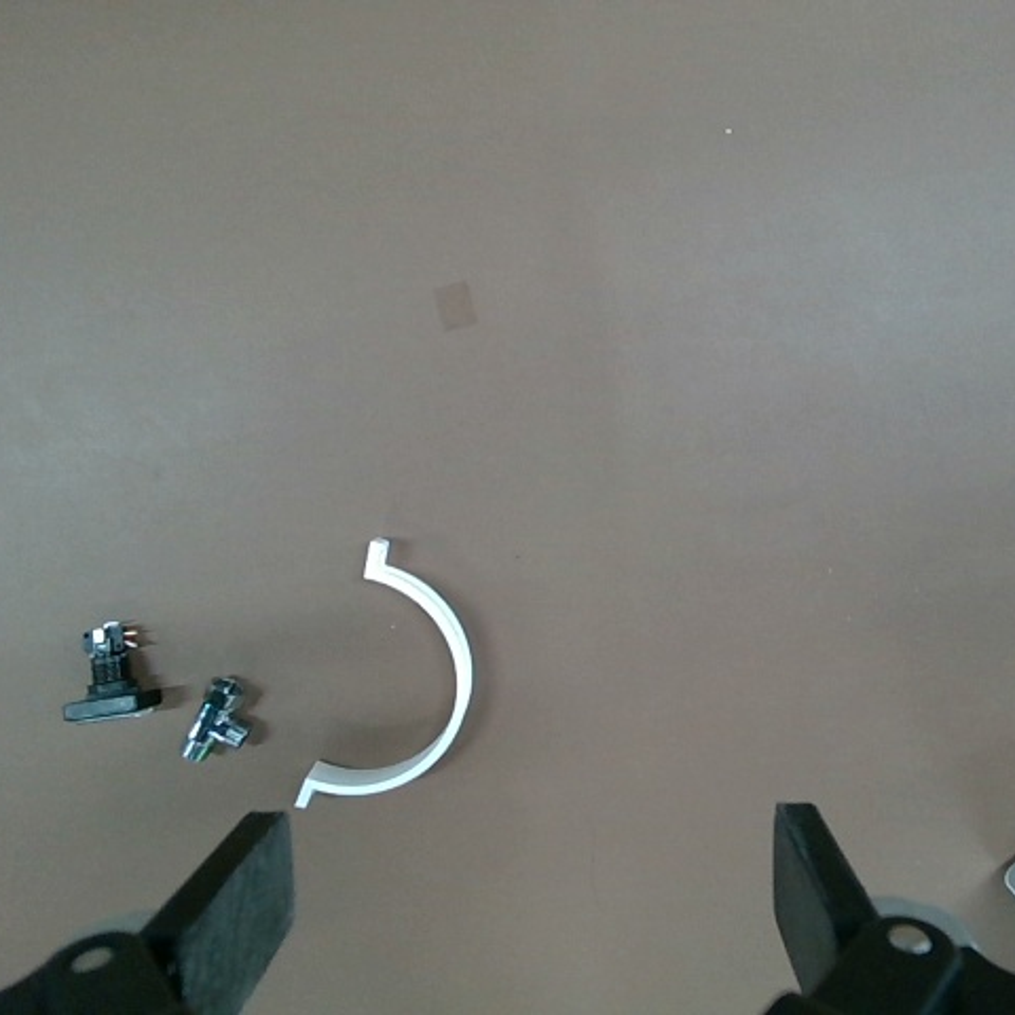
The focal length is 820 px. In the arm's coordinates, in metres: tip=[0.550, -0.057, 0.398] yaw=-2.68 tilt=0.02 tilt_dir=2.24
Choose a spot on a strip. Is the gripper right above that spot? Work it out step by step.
Strip: pixel (464, 665)
Going straight down, the gripper lands at: (571, 545)
Error right in the picture: about -0.075 m
Error up in the picture: about -0.079 m
Picture right, in the arm's axes = (cos(yaw), sin(yaw)) = (cos(-2.68), sin(-2.68)) = (-0.895, -0.445)
Picture up, in the arm's axes = (-sin(yaw), cos(yaw)) = (0.445, -0.895)
Move = error right * picture right + error up * picture up = -0.075 * (-0.895, -0.445) + (-0.079) * (0.445, -0.895) = (0.032, 0.104) m
Target = tip + move = (0.550, -0.057) + (0.032, 0.104) = (0.582, 0.047) m
Length of the move = sqrt(0.032^2 + 0.104^2) = 0.109 m
Lined up (within 0.02 m)? 0.109 >= 0.02, so no
